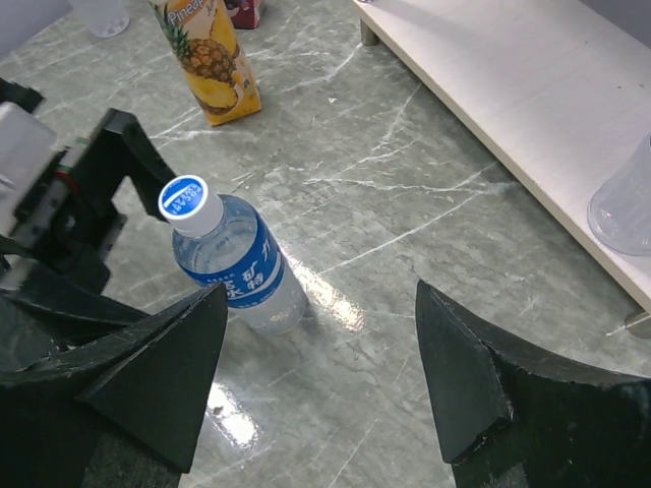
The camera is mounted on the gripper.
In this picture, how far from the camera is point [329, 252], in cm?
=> 42.3 centimetres
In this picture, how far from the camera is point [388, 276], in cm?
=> 40.4 centimetres
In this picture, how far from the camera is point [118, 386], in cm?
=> 7.6 centimetres
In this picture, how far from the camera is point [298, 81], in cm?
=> 53.4 centimetres
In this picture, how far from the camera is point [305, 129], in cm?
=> 49.7 centimetres
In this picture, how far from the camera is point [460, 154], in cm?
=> 45.5 centimetres
